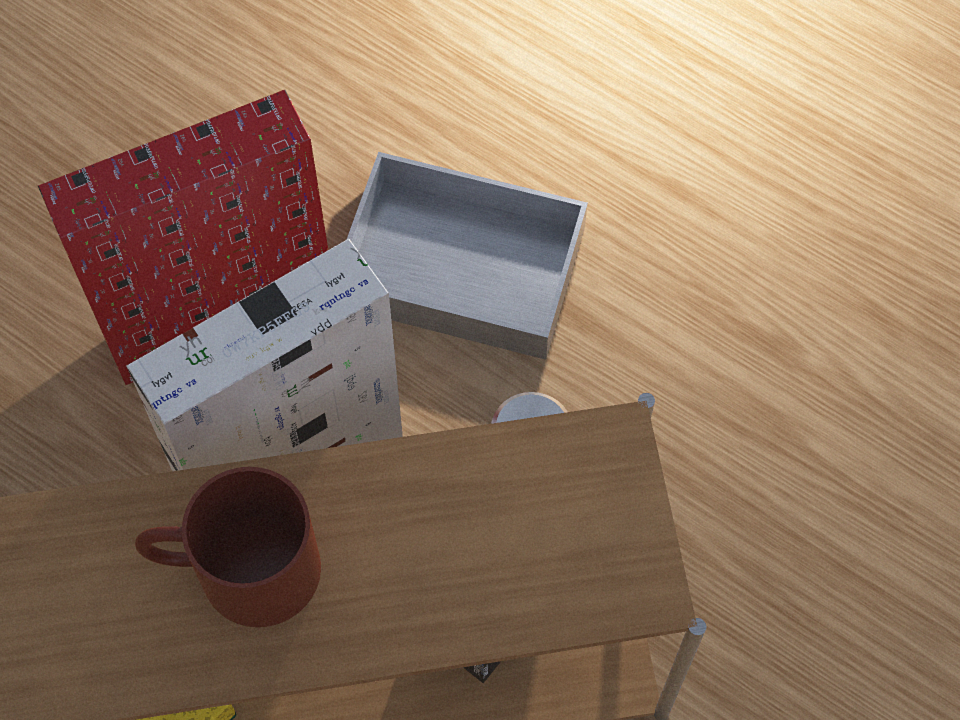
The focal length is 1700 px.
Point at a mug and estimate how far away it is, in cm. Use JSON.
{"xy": [245, 546], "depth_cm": 118.0}
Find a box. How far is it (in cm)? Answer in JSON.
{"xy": [190, 223], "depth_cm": 133.2}
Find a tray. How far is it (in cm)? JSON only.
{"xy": [468, 252], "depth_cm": 156.4}
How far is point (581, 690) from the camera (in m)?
1.385
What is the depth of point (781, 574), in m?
1.436
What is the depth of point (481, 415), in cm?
149.8
